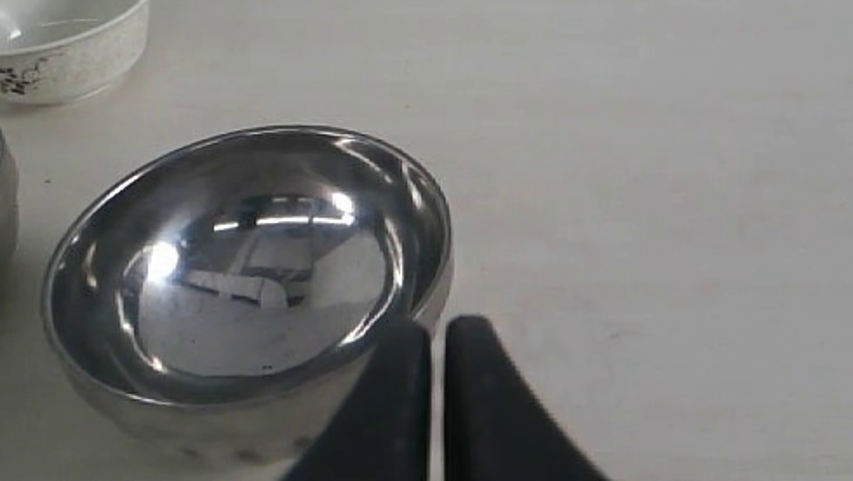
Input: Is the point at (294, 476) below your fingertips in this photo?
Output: yes
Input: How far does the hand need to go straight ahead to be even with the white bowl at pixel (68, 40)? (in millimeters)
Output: 344 mm
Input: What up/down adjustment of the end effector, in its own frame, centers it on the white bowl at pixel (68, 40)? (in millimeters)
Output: down by 33 mm
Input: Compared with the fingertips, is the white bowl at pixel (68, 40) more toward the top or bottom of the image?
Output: top
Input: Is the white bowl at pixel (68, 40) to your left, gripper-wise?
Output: yes
